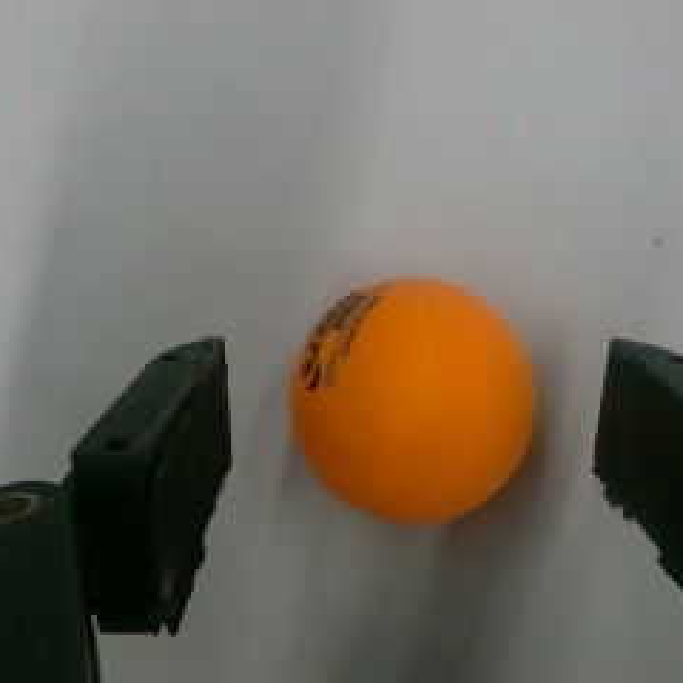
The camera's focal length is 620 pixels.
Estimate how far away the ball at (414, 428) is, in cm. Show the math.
True size ≈ 3.8 cm
Opposite edges: (414, 280), (414, 522)
Apparent size = 522 - 280 = 242 px
Depth = focal length · true size / apparent size = 620 · 3.8 / 242 = 9.7 cm
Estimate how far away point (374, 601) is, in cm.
12.9
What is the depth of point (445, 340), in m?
0.092
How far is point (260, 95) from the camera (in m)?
0.132
